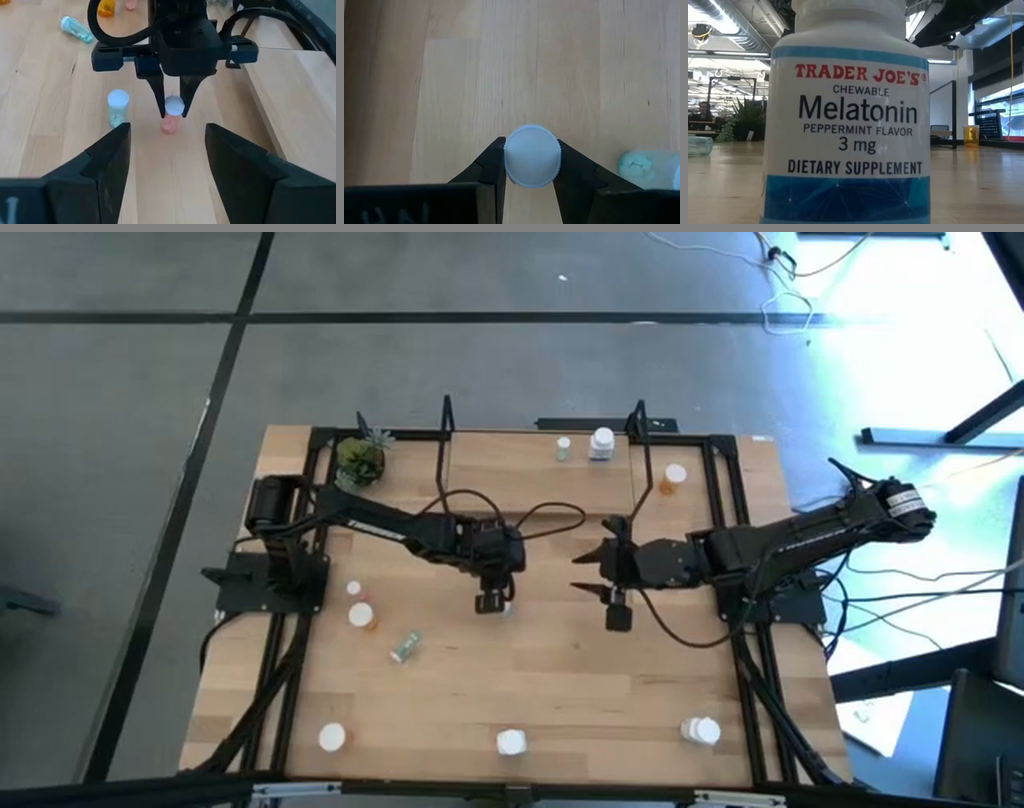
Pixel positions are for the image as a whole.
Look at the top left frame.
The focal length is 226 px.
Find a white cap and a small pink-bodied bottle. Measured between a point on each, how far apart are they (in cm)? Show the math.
White cap: pixel (118, 97), depth ≈ 28.0 cm
Small pink-bodied bottle: pixel (172, 115), depth ≈ 28.8 cm
Difference in the image plane ≈ 7.1 cm
Depth difference = 28.8 - 28.0 = 0.8 cm
Straight-line distance = sqrt(difference in the image plane^2 + depth difference^2) = sqrt(7.1^2 + 0.8^2) = 7.1 cm
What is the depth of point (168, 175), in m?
0.290
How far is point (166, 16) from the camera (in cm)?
21.3
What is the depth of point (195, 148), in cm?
31.8
